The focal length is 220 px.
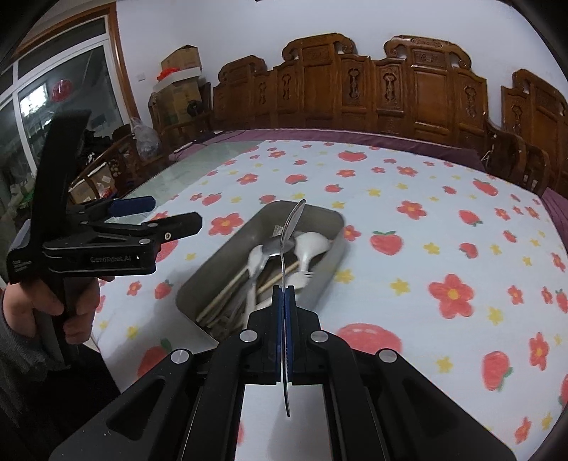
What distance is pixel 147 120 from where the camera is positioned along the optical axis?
5.394 ft

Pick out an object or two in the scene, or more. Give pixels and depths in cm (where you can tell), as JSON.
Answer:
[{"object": "metal tray", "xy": [320, 216], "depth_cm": 29.5}, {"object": "metal spoon", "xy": [293, 222]}]

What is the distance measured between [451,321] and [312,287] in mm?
172

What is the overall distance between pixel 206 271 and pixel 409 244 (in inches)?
10.97

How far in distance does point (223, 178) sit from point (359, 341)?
52.1 centimetres

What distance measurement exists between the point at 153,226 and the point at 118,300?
28.3 centimetres

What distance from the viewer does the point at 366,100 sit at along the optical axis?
101.5 cm

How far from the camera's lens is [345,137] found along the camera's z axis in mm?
1032

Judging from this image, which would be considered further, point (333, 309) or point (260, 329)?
point (333, 309)

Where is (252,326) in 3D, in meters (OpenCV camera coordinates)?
(-0.013, 0.037, 0.088)

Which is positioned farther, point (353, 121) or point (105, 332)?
point (353, 121)

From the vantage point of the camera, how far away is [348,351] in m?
0.069

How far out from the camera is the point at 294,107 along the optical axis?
51.10 inches

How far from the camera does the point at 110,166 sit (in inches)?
35.30

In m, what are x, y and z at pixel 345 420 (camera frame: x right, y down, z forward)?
(0.016, 0.047, 0.040)

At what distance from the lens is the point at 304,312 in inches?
3.85

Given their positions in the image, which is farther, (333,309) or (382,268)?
(382,268)

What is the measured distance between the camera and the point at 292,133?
4.038 feet
